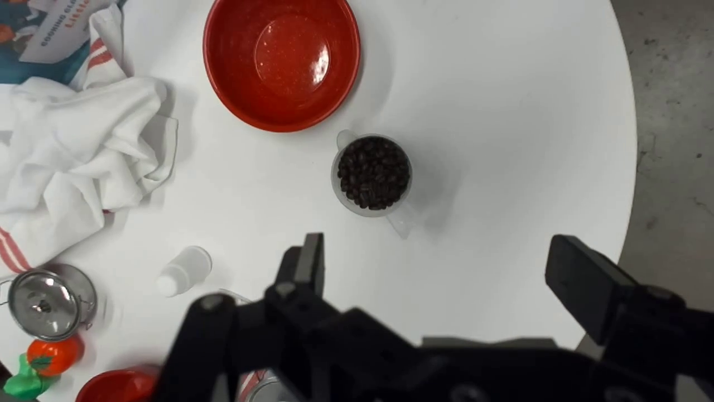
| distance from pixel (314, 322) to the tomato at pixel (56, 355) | 24 in. |
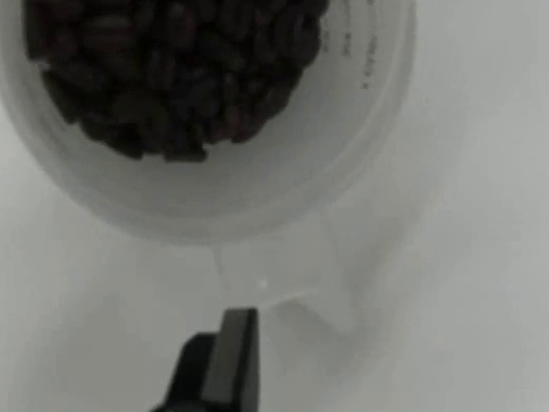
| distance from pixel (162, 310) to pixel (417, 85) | 4 in. |
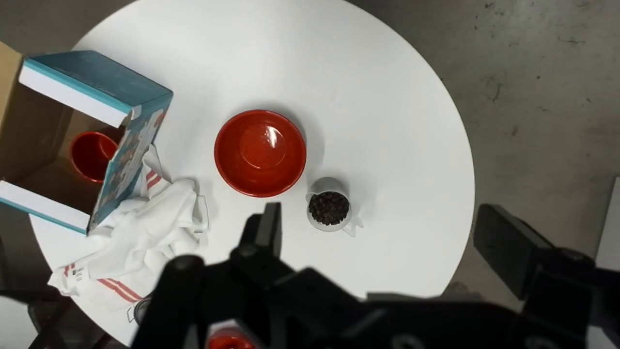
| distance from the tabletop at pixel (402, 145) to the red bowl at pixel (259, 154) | 11 in. |
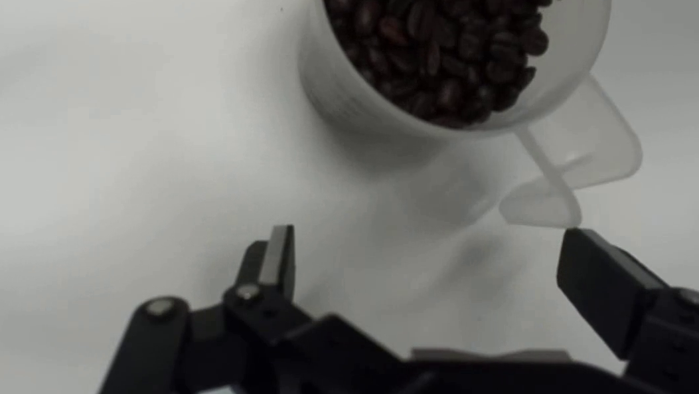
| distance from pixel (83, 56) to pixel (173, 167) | 2 in. |
